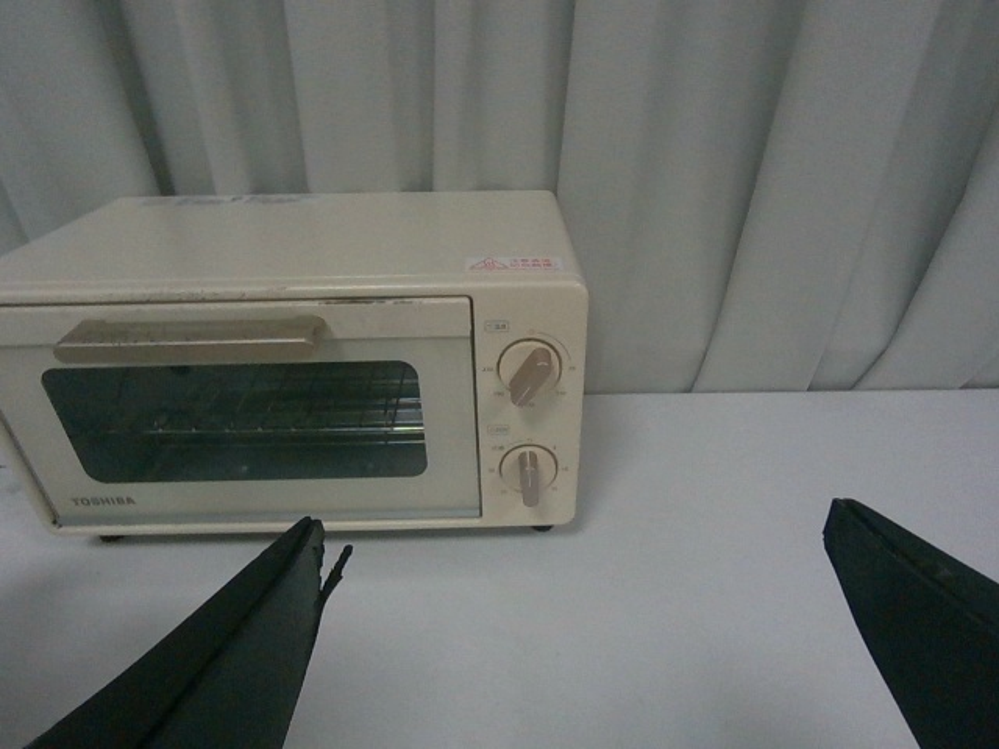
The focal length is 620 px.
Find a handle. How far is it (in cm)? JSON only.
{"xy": [234, 342], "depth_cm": 31.1}
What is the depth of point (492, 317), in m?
0.34
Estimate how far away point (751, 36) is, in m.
0.44
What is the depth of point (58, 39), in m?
0.43
